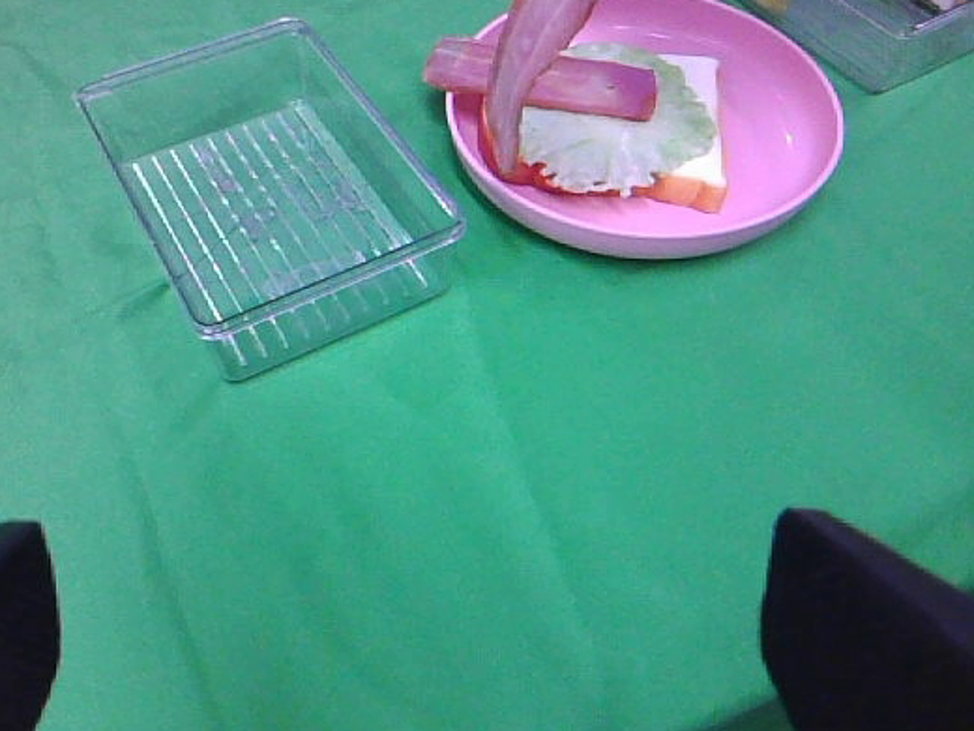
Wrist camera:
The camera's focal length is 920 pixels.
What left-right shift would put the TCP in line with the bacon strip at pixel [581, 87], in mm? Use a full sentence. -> The off-center distance of the bacon strip at pixel [581, 87] from the gripper centerline is 100mm right.
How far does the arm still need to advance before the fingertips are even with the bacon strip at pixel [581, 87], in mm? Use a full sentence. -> Moving straight along its axis, the tool tip reaches the level of the bacon strip at pixel [581, 87] after 415mm.
